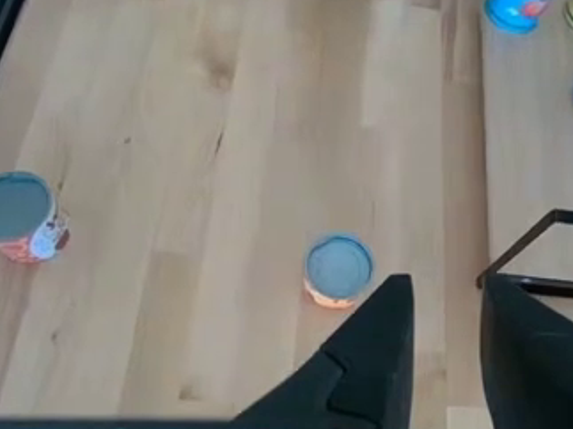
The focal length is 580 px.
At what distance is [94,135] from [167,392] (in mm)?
266

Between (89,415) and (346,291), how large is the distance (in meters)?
0.23

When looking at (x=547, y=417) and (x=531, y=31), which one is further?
(x=531, y=31)

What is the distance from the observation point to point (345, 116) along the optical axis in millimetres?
631

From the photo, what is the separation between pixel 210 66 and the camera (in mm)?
649

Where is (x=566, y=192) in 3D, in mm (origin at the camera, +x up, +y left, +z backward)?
(23, -287, -550)

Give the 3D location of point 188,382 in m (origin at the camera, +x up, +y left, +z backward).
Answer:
(-0.144, 0.081, -0.515)

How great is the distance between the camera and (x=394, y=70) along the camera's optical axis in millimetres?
658

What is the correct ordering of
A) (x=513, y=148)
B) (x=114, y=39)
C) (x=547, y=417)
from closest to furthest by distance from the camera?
1. (x=547, y=417)
2. (x=513, y=148)
3. (x=114, y=39)

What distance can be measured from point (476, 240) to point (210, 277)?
26.8cm

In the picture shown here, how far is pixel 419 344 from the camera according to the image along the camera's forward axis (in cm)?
53.1

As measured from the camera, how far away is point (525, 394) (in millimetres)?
75

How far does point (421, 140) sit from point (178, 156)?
0.846 feet

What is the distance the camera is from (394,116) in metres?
0.63

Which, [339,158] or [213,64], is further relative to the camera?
[213,64]

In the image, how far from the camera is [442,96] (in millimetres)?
645

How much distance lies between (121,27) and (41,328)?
33.5cm

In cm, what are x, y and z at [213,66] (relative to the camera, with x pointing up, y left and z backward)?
(16.4, 7.7, -65.0)

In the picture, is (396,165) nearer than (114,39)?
Yes

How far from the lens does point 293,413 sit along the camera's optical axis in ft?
0.19

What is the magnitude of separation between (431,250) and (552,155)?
0.17 metres

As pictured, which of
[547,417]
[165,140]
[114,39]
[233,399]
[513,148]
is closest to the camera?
[547,417]

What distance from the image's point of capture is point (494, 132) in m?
0.58
